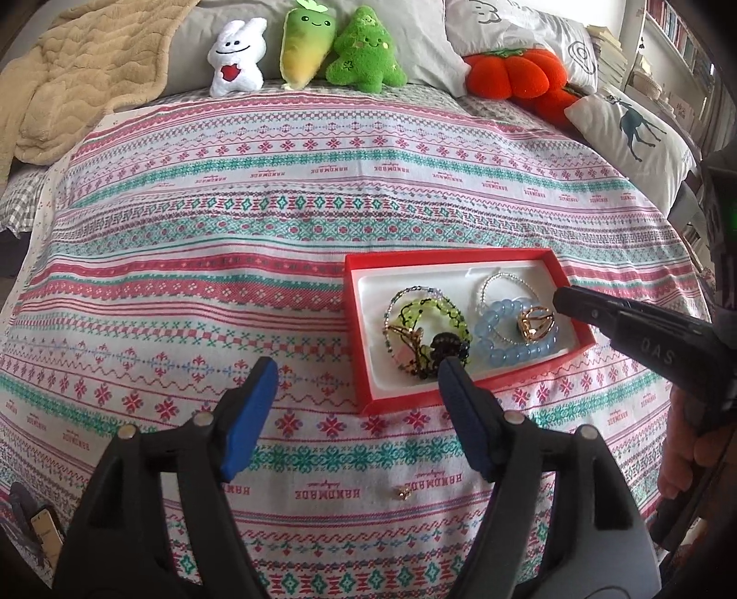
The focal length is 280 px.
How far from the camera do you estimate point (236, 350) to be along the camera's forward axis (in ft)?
0.583

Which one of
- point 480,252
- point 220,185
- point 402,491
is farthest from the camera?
point 220,185

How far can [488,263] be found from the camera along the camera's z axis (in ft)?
0.662

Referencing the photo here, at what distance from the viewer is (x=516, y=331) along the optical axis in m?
0.176

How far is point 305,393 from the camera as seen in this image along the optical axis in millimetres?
176

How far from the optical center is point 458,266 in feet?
0.646

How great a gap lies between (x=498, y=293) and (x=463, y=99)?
0.683 m

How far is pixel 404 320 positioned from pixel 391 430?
7.3 cm

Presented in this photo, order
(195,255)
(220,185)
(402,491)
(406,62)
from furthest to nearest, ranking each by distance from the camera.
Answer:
(406,62)
(220,185)
(195,255)
(402,491)

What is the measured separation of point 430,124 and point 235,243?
1.025 feet

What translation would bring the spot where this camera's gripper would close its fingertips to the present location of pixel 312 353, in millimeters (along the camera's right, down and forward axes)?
(-32, 10, 68)

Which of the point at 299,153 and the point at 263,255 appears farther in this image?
the point at 299,153

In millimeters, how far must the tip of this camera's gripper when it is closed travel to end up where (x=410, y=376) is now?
42

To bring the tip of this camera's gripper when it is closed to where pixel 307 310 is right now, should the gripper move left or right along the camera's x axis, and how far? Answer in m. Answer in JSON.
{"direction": "left", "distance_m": 0.038}

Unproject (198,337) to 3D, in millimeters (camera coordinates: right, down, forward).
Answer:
(-110, 32, 174)

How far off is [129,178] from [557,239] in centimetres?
57.6

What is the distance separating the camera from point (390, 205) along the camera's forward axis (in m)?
0.261

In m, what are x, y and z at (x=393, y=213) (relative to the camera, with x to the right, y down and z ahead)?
(0.034, -0.071, 0.254)

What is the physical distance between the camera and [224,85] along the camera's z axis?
0.398m

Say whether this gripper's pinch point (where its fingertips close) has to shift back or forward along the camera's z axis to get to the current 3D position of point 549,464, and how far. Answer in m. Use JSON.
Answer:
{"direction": "back", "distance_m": 0.075}

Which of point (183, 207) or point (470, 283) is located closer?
point (470, 283)

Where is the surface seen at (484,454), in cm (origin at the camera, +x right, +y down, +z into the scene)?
(3.6, 4.6, 6.4)

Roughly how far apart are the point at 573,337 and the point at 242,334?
9.96 inches

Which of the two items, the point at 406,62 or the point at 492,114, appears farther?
the point at 492,114

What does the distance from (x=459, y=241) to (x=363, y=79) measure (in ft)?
1.378

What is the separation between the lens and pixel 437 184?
0.302 meters

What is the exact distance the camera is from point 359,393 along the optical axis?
0.165 metres
